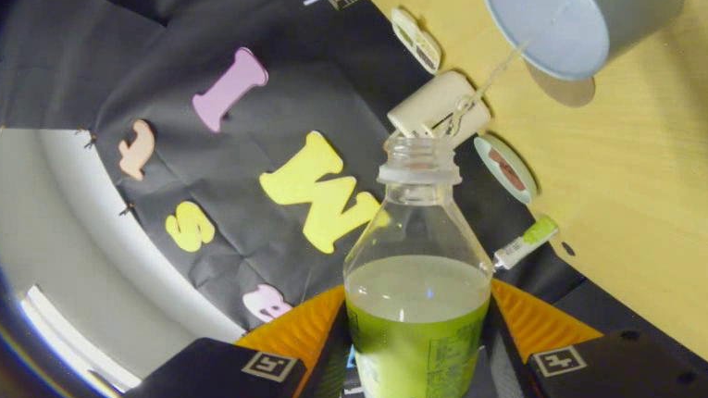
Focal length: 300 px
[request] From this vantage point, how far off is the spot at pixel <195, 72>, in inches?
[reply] Approximately 30.8 inches
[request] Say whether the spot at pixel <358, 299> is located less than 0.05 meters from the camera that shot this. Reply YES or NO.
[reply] NO
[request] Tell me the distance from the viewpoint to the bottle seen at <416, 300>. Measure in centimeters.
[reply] Approximately 9.4 centimeters
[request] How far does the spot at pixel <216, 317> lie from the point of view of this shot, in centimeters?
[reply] Approximately 125.2 centimeters
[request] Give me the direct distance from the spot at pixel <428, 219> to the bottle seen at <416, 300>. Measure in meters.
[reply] Approximately 0.033 meters
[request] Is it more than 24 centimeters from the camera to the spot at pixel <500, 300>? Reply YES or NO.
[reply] NO
